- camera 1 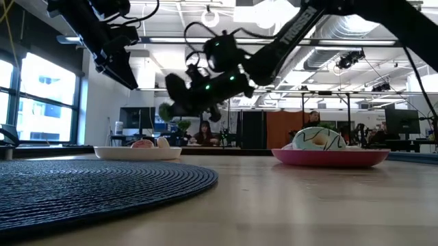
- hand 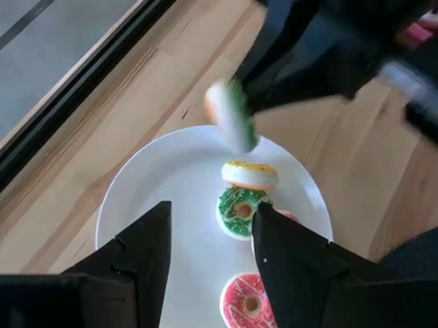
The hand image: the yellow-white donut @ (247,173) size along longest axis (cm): 5.1
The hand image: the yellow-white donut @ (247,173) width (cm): 2.2
